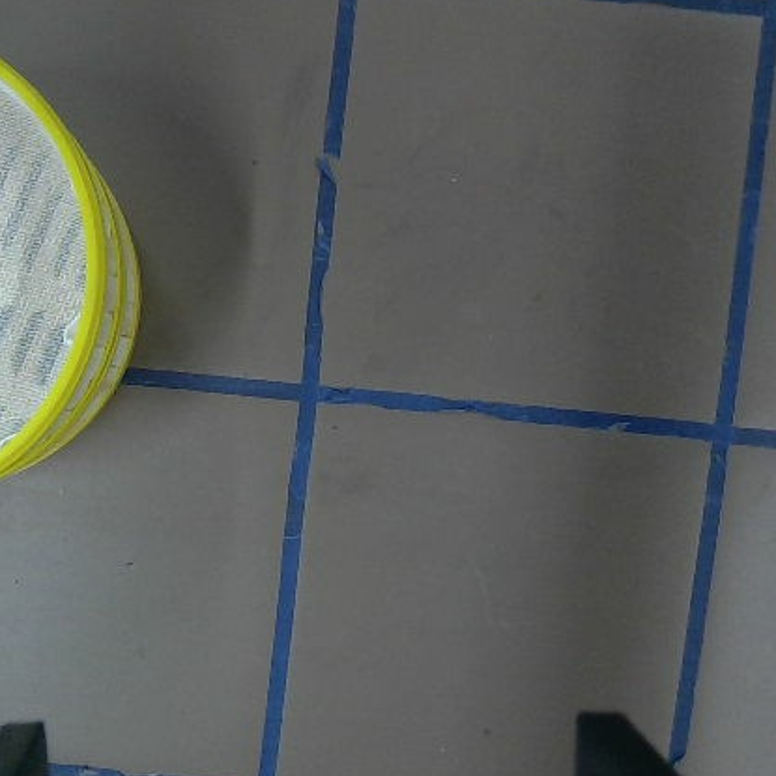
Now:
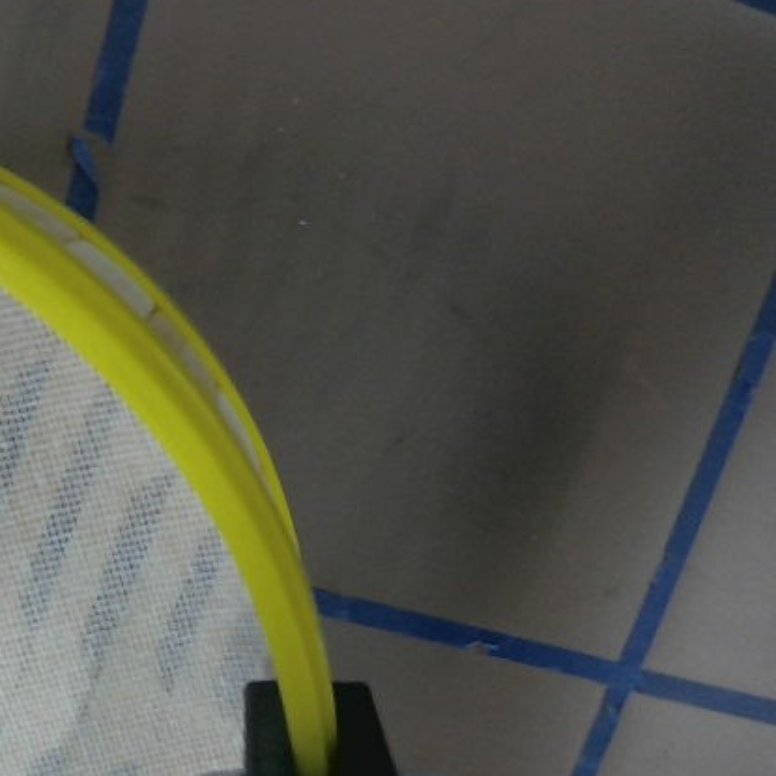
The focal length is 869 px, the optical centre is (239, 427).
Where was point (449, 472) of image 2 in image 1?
[573, 312]
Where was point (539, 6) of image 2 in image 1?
[565, 36]
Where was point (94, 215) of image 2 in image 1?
[335, 200]
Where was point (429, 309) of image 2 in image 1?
[538, 215]
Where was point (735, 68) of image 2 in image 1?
[689, 44]
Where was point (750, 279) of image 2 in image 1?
[734, 161]
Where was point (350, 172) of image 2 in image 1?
[476, 147]
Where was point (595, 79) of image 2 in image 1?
[607, 68]
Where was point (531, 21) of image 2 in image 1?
[562, 45]
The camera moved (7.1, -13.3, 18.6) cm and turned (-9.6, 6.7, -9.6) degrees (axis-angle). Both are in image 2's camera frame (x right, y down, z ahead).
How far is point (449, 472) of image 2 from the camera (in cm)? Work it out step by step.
Match in image 1: (573, 312)
Lens distortion: small
Without the rotation = (573, 312) rotated by (9.6, -6.7, 9.6) degrees = (496, 217)
Disparity in y = 217 − 472 = -255 px
Pixels from centre = 217 − 427 = -210 px
Depth = (focal length × move down − pixels from centre × move ahead) / disparity = (869 × (-13.3) − (-210) × 18.6) / (-255) = (-11557.7 − (-3906)) / (-255) = -7651.7 / (-255) = 30.0 cm
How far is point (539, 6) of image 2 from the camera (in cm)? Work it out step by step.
Match in image 1: (565, 36)
Lens distortion: small
Without the rotation = (565, 36) rotated by (9.6, -6.7, 9.6) degrees = (552, -76)
Disparity in y = -76 − 6 = -82 px
Pixels from centre = -76 − 427 = -503 px
Depth = (focal length × move down − pixels from centre × move ahead) / disparity = (869 × (-13.3) − (-503) × 18.6) / (-82) = (-11557.7 − (-9355.8)) / (-82) = -2201.9 / (-82) = 26.9 cm
